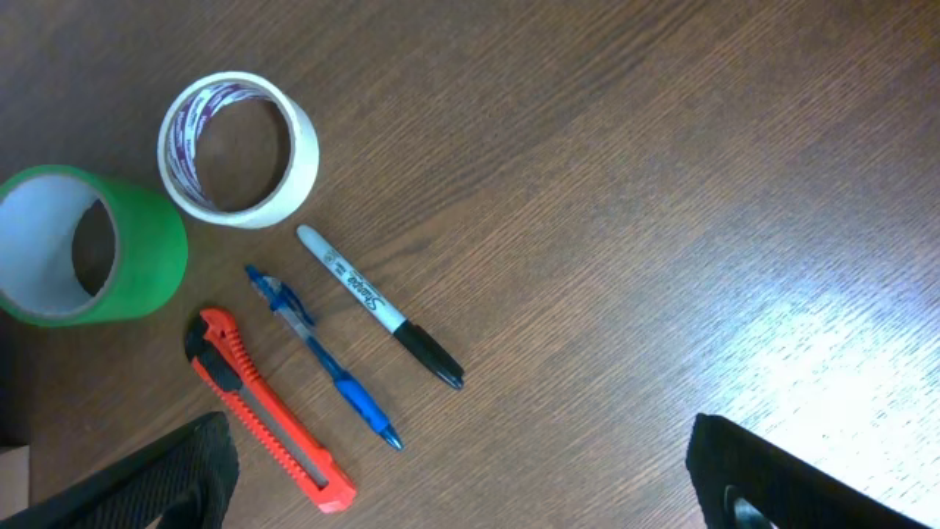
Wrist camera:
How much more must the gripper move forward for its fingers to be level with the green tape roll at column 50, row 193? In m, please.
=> 0.19 m
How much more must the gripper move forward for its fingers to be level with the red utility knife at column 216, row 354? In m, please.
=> 0.17 m
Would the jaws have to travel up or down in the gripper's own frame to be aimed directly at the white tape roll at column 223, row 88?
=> up
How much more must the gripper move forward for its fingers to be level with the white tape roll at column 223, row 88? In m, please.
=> 0.23 m
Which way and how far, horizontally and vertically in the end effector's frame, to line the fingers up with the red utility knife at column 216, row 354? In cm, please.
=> left 15 cm; down 10 cm
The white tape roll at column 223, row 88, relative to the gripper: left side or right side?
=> left
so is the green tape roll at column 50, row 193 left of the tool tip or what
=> yes
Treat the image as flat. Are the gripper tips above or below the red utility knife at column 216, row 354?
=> below
